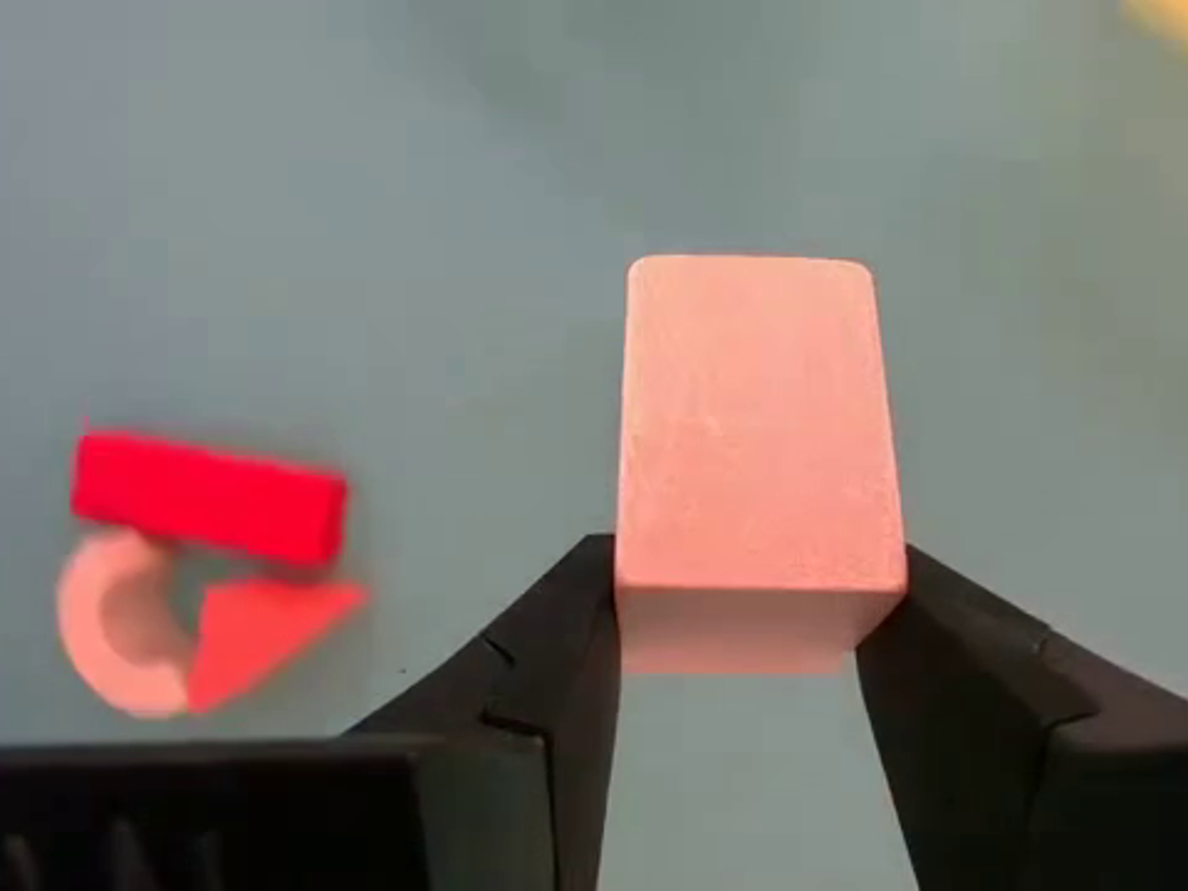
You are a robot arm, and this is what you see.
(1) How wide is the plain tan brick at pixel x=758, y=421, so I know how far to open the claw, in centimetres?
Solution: 2.9 centimetres
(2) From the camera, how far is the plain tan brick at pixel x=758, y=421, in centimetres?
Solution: 8.7 centimetres
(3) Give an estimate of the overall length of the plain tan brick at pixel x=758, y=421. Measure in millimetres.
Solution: 53 millimetres
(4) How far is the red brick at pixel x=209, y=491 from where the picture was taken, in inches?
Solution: 10.5 inches
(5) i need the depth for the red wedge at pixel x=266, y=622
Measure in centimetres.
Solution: 25.2 centimetres
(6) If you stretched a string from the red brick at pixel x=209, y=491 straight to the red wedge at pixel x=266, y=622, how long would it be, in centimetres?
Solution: 5.0 centimetres
